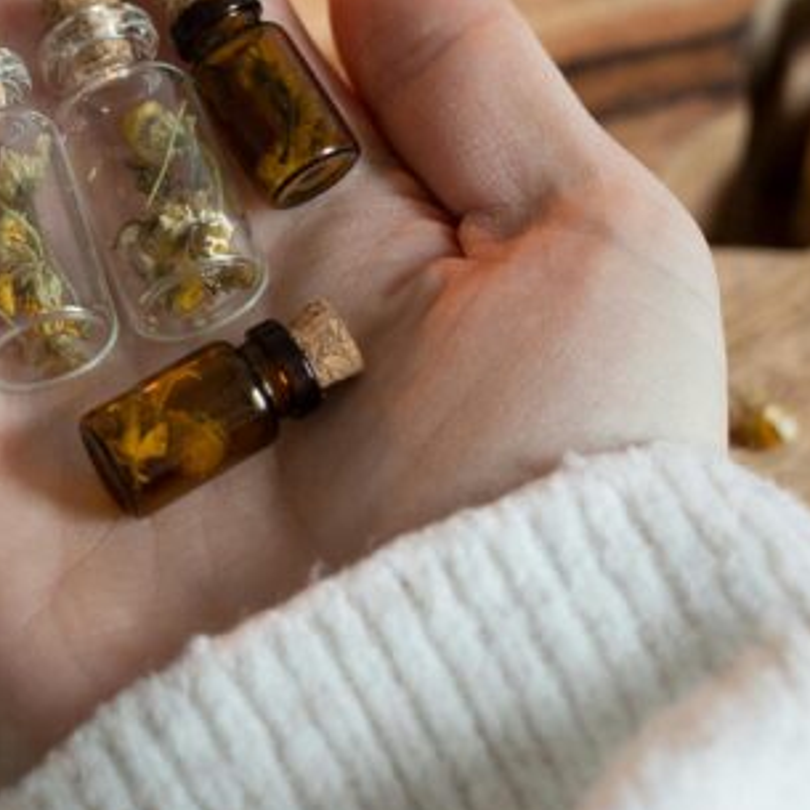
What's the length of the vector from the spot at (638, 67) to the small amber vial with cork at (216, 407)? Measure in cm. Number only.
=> 13.2
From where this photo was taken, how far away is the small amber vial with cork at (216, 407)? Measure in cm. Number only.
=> 51.7
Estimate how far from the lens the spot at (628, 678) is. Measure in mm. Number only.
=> 488
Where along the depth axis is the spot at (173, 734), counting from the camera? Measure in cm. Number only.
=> 48.5
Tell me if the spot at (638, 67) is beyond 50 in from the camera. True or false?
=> false
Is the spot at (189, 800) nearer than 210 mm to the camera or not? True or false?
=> false
